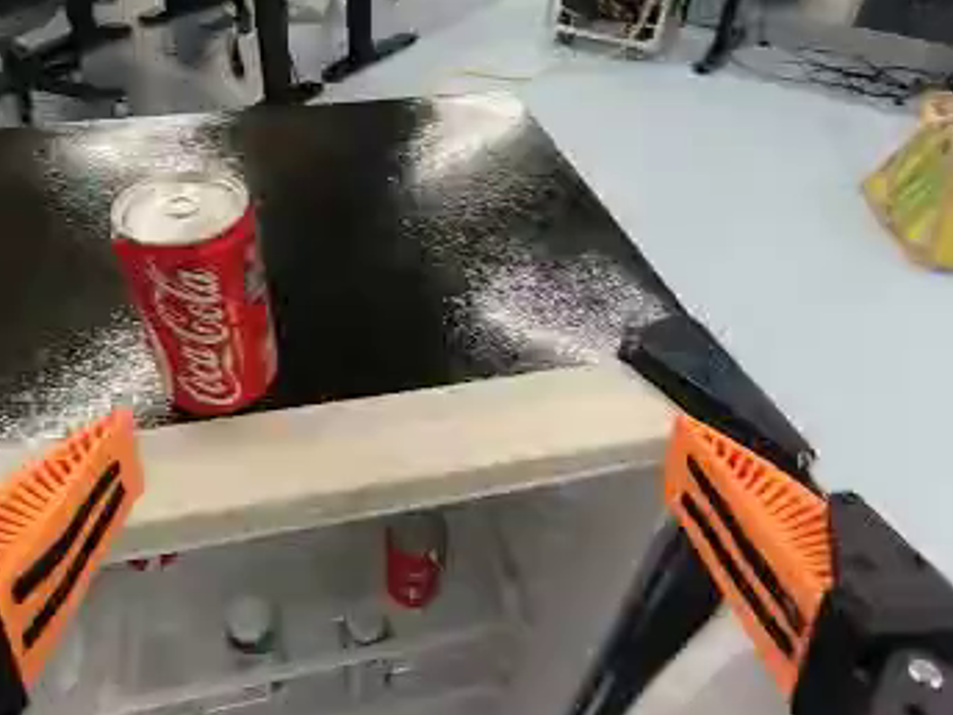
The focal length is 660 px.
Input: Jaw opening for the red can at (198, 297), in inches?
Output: 2.1
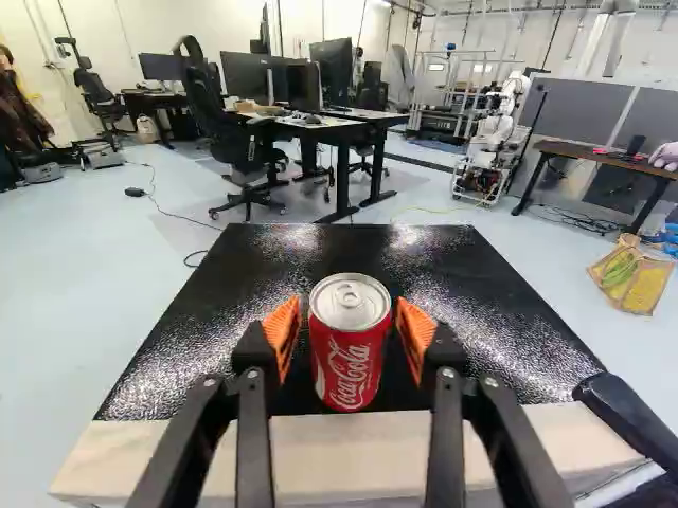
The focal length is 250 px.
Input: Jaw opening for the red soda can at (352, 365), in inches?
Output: 2.0
